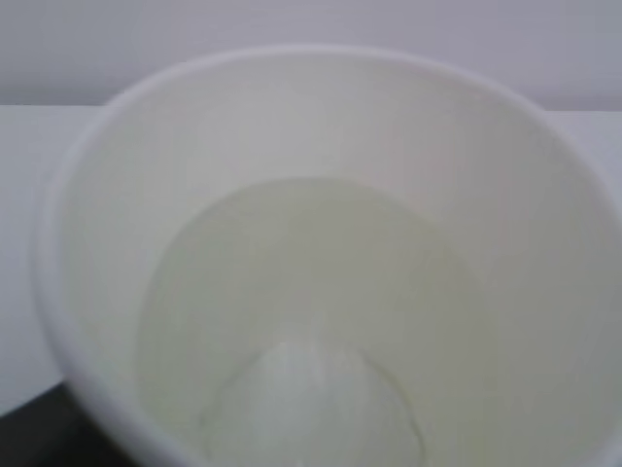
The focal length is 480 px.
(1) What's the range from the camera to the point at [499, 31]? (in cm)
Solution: About 32.6 centimetres.
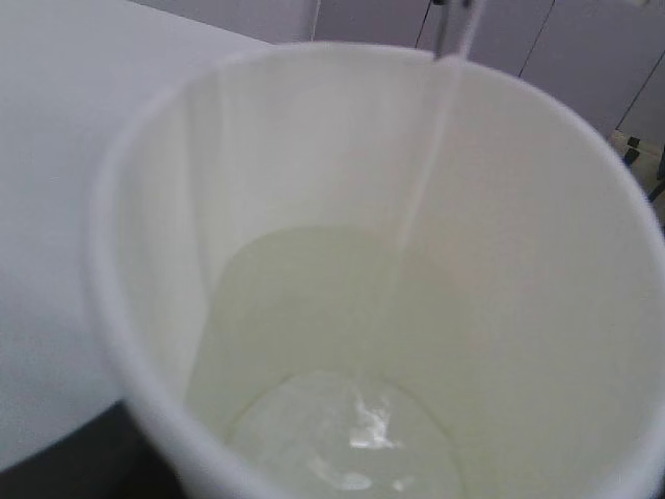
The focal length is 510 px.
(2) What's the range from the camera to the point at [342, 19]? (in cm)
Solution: About 173.7 centimetres.
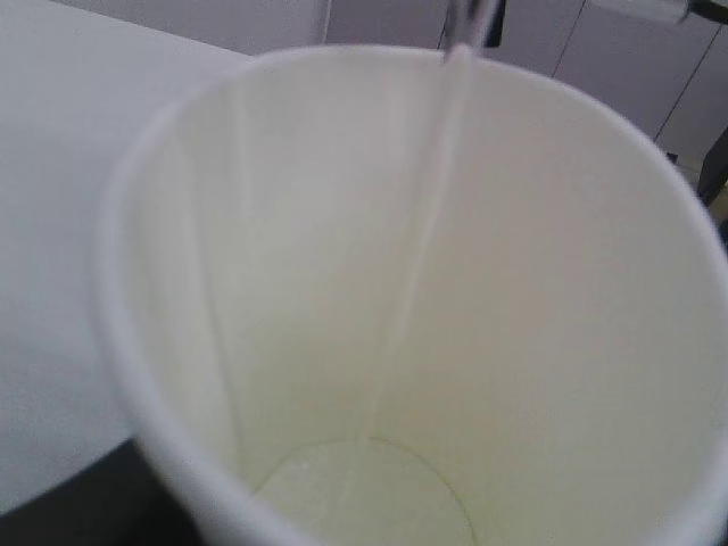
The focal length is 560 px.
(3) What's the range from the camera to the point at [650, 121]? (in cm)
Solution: About 182.1 centimetres.
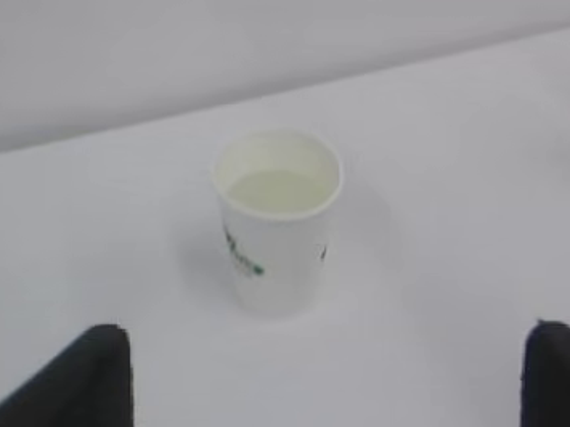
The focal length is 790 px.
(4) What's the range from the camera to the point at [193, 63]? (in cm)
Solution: About 70.6 centimetres.
